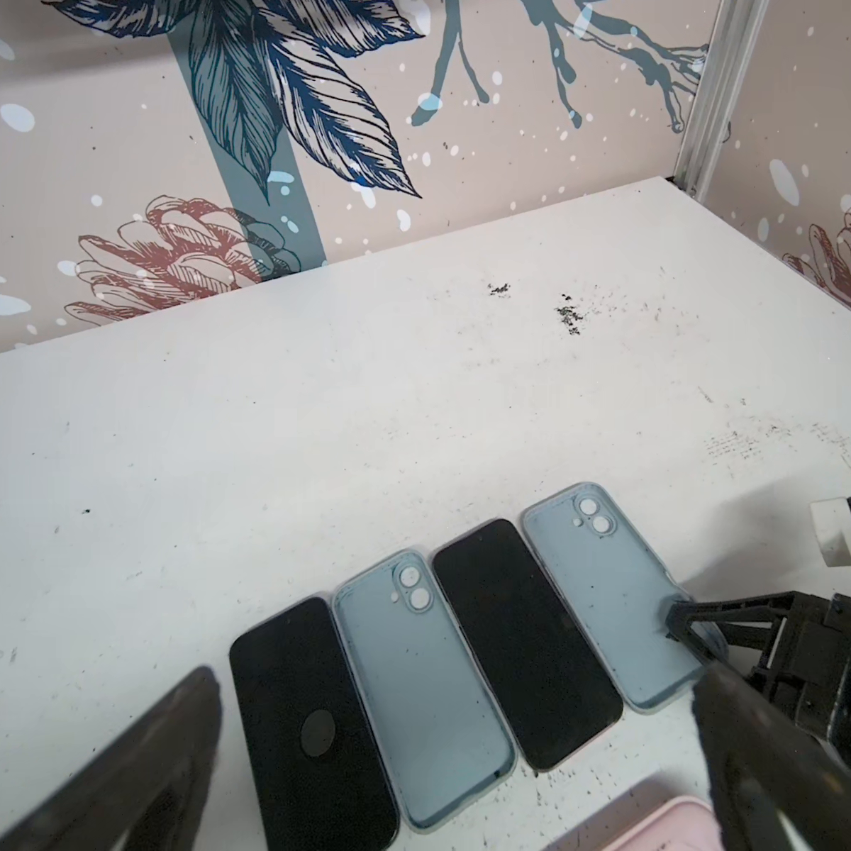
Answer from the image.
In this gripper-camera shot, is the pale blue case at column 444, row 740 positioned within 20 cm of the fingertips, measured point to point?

no

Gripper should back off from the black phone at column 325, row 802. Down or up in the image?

up

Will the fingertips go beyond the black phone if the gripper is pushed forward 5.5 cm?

no

